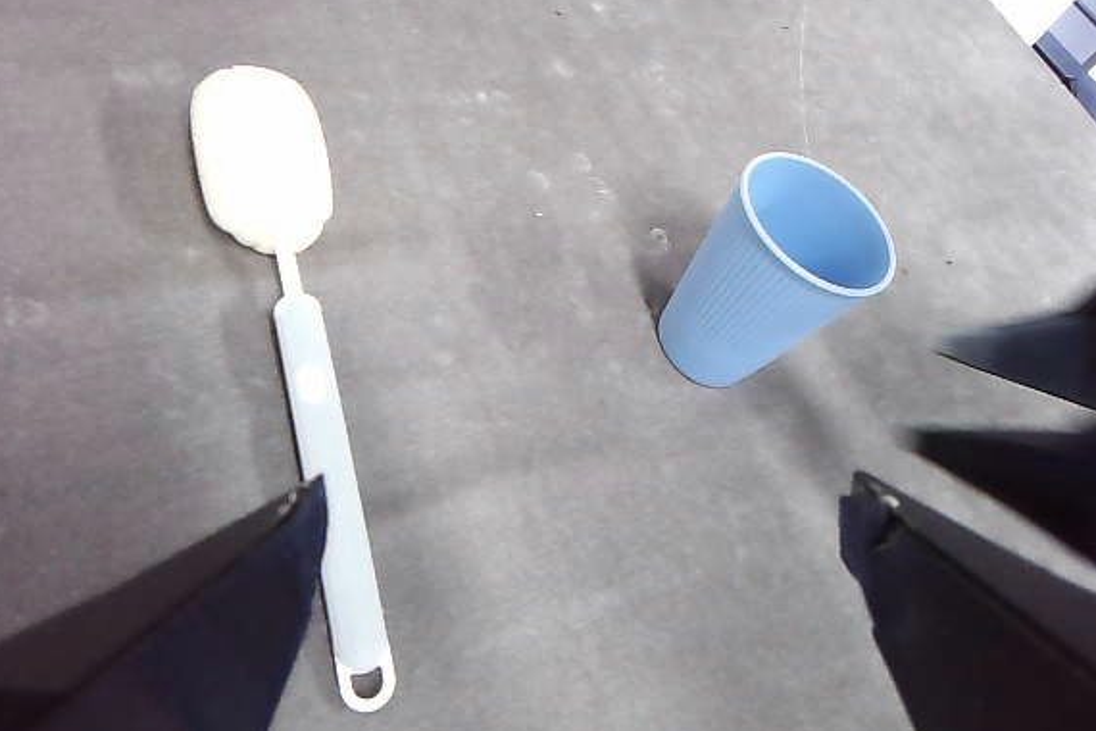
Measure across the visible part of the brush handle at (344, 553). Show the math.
True size ≈ 16.8 cm
Opposite edges: (299, 294), (372, 711)
Size in pixels = sqrt((372 - 299)^2 + (711 - 294)^2) = 423 px
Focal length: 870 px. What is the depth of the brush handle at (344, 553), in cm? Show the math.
Depth = focal length * true size / size in pixels = 870 * 16.8 / 423 = 34.6 cm
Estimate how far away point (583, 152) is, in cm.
53.2
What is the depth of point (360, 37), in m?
0.51
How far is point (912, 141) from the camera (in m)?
0.71
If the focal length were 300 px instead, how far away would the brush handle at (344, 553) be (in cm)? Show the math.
Depth = focal length * true size / size in pixels = 300 * 16.8 / 423 = 11.9 cm
